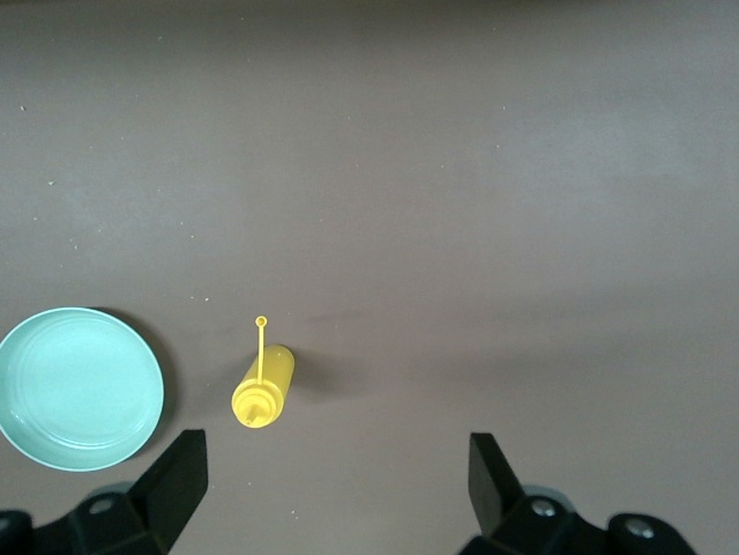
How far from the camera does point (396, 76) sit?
52.8 centimetres

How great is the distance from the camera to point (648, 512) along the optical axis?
1.976 ft

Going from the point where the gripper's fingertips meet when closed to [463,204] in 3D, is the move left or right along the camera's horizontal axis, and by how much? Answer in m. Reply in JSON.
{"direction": "right", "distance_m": 0.122}

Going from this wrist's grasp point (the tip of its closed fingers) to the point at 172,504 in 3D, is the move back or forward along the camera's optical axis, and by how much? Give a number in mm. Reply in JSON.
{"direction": "back", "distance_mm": 41}

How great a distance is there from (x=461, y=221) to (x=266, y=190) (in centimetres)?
23.9

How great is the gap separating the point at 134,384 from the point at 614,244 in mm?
622

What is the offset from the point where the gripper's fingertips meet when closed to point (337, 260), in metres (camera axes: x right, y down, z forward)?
(-0.031, -0.083, 0.382)

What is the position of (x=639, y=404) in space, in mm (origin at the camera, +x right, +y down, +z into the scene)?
(353, 164, 586)

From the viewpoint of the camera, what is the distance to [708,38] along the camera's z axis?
1.786 ft

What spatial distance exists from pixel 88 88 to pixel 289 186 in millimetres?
255

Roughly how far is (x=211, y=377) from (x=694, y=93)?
0.695m

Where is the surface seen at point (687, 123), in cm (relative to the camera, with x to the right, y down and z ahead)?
(39.4, -19.5, 55.3)

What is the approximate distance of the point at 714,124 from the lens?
55.5cm

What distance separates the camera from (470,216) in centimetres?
54.9

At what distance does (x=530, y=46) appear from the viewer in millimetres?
533

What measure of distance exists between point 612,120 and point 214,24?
491 millimetres

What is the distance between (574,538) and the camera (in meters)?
0.098

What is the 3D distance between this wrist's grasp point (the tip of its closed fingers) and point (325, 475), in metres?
0.455

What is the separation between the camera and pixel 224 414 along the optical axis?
0.558 meters

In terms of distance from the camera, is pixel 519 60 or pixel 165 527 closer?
pixel 165 527

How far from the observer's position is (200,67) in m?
0.516

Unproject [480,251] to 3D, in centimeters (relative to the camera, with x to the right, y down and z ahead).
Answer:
(13.4, -3.5, 55.4)

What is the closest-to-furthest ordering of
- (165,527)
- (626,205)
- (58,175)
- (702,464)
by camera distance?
(165,527), (58,175), (626,205), (702,464)

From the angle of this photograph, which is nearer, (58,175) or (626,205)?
(58,175)

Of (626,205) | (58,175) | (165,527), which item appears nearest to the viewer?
(165,527)

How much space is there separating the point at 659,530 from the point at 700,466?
66.6 cm
